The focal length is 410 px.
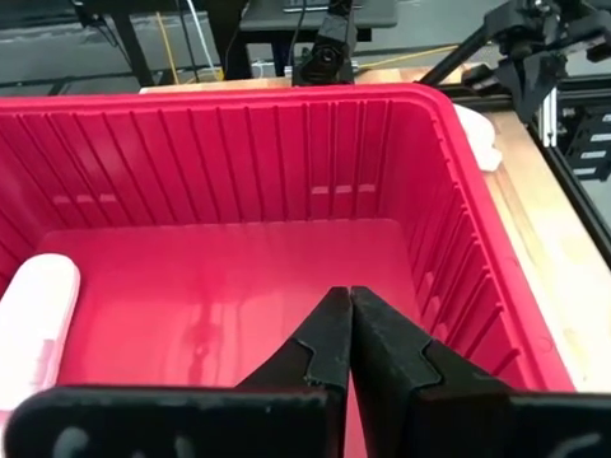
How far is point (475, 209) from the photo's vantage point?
343mm

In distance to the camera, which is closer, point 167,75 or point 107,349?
point 107,349

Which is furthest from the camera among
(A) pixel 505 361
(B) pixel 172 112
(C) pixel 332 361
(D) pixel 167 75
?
(D) pixel 167 75

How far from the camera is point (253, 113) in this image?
464 mm

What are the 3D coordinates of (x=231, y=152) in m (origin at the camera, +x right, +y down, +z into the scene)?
(-0.090, -0.093, 0.502)

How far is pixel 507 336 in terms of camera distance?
278mm

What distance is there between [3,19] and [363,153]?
3.43m

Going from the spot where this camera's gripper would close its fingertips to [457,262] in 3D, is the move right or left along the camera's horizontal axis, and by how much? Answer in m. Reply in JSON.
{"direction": "right", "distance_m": 0.128}

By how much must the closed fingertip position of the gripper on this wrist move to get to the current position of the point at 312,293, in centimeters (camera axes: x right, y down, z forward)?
(-0.3, 6.2, 41.5)

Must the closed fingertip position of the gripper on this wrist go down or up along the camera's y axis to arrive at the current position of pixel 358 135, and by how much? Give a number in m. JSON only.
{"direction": "up", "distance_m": 0.131}

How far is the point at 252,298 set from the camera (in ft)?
1.73

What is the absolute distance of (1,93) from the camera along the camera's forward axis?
243.2 cm

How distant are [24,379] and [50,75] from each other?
2.70 m

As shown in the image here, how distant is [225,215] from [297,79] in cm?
30.8

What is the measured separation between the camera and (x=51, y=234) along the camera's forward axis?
59.7 cm

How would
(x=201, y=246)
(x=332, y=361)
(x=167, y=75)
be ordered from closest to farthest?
(x=332, y=361) → (x=201, y=246) → (x=167, y=75)

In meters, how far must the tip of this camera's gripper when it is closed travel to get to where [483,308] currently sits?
0.25

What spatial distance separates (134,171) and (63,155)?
0.08 meters

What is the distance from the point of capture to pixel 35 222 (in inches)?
22.48

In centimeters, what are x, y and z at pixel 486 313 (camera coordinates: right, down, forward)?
(14.1, 6.6, 31.6)

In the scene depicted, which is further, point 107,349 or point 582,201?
point 582,201

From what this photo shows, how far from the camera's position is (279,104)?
0.46m

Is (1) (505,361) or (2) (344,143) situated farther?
(2) (344,143)

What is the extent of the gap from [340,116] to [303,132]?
4.7cm

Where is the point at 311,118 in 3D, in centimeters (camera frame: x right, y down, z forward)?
(0.7, -12.5, 47.1)

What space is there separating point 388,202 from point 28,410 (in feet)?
1.81

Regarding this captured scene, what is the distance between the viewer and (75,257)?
578 mm
